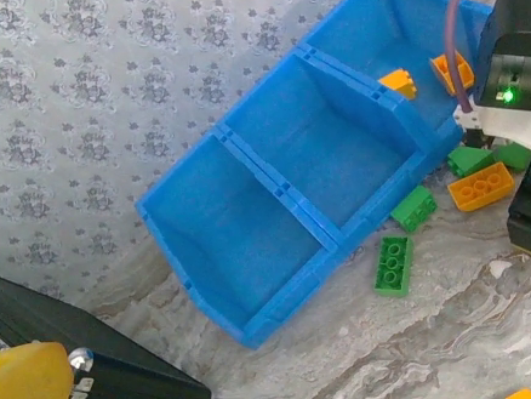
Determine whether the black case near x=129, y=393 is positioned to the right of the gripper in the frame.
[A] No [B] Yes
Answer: A
